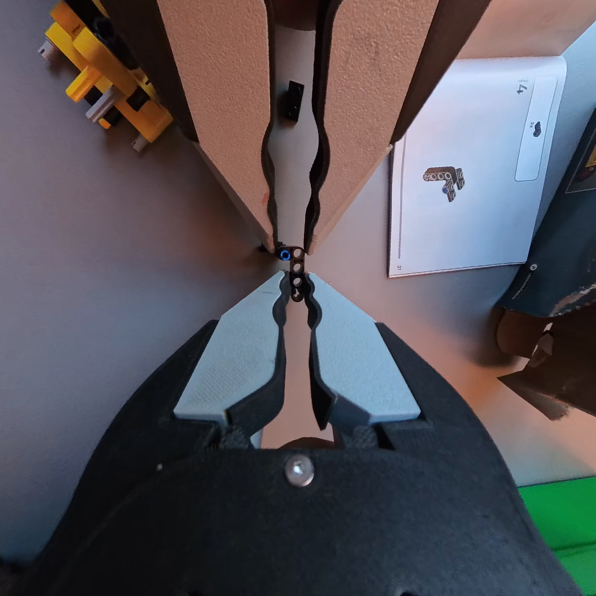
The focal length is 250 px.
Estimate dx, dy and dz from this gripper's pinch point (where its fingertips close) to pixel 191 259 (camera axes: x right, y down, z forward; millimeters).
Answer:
(-65, -9, -1)

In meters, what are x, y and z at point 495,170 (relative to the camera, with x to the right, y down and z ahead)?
(0.125, -0.081, 0.158)

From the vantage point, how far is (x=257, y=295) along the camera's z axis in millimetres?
110

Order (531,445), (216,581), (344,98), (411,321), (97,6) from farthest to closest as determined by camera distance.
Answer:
(531,445) > (411,321) > (97,6) > (344,98) > (216,581)

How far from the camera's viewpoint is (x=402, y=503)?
1.79 inches

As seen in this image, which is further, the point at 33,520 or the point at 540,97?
the point at 33,520

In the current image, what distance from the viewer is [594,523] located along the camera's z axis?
20.9 centimetres

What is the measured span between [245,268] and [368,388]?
111 mm

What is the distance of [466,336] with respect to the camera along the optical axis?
0.191 meters

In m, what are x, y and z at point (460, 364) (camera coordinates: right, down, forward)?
(0.129, 0.053, 0.198)

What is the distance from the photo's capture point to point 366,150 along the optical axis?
86 millimetres

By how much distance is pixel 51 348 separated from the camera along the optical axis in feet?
0.508

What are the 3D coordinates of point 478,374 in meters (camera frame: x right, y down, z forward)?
(0.146, 0.062, 0.202)

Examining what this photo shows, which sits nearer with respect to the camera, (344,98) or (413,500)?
(413,500)

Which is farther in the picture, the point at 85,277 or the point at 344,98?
the point at 85,277

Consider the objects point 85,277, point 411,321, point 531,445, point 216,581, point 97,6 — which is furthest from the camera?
point 531,445

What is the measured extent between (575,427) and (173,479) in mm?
347

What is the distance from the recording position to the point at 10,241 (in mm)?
137

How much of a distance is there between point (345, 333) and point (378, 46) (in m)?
0.082

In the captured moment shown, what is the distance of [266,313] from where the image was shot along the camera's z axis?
0.327ft

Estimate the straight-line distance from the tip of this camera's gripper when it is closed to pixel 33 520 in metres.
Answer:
0.267

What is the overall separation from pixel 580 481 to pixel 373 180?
35.6cm

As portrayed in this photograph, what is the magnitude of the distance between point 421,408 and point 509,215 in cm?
17.1

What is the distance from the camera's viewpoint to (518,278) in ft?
0.585

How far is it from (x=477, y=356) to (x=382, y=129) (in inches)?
7.56

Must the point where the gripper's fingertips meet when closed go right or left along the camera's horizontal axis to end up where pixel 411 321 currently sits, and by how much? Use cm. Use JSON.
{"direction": "right", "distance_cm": 8.3}

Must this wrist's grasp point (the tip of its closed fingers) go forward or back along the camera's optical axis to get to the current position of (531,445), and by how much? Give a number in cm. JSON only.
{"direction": "forward", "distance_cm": 7.9}
